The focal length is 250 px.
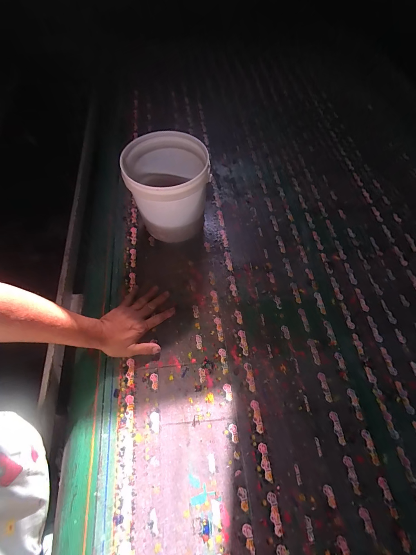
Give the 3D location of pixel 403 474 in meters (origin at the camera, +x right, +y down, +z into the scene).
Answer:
(0.359, 0.362, 0.408)

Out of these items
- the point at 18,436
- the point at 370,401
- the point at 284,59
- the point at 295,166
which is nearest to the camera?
the point at 18,436

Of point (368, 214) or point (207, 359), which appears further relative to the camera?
point (368, 214)

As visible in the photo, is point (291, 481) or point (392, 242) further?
point (392, 242)

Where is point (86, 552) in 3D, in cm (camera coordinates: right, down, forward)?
(-19.9, 45.4, 34.9)

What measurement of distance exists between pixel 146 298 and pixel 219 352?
21.7 centimetres

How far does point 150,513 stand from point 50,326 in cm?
36.7

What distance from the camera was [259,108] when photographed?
125.4cm

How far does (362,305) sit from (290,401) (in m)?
0.30

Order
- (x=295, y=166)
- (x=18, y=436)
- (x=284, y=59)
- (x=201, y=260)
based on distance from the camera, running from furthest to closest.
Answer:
(x=284, y=59) > (x=295, y=166) > (x=201, y=260) > (x=18, y=436)

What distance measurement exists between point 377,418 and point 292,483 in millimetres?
217

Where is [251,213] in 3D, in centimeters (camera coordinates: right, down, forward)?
(13.2, -18.2, 76.6)

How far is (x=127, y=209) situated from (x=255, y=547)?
0.84 meters

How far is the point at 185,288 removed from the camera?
618mm

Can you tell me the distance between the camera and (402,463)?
0.42 meters

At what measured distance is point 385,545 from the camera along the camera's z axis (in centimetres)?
35.2

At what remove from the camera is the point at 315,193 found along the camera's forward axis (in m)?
0.82

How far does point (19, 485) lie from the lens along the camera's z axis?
284mm

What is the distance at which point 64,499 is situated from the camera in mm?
390

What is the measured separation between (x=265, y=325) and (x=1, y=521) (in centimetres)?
51.6

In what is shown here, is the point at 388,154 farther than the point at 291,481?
Yes

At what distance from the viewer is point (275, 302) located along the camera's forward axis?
1.971 ft

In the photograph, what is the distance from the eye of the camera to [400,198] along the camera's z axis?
2.636ft
